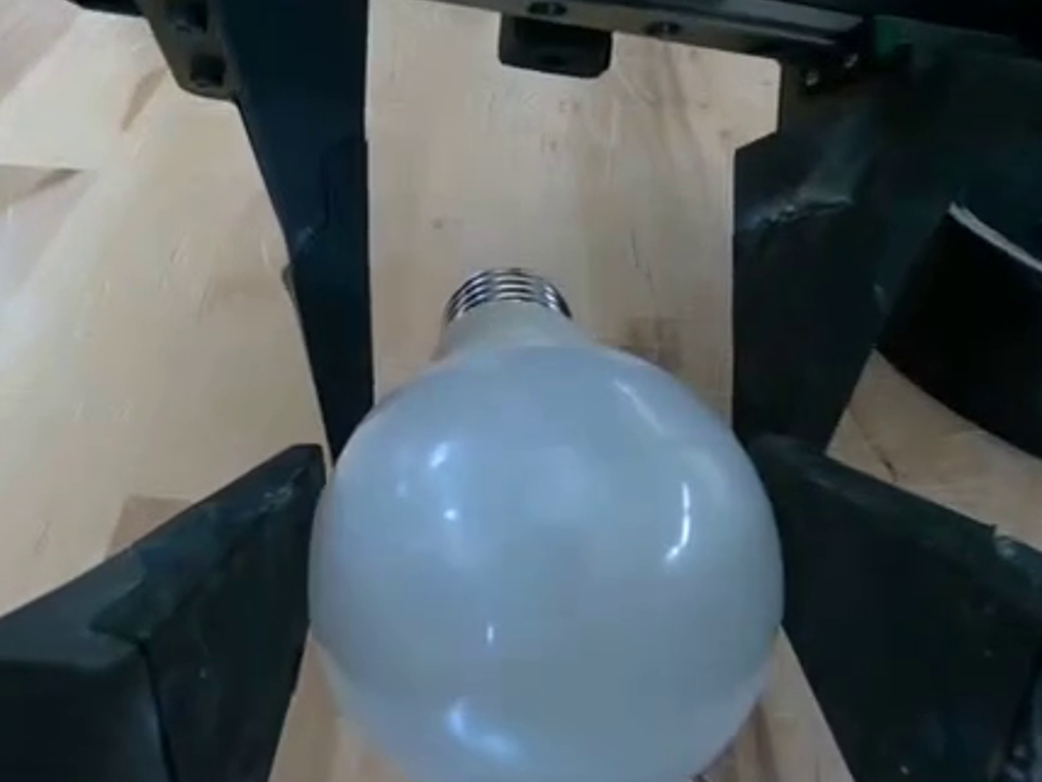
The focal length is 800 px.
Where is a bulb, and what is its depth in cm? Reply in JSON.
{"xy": [546, 554], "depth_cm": 8.1}
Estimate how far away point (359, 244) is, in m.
0.103
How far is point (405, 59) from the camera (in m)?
0.276
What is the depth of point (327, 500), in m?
0.093
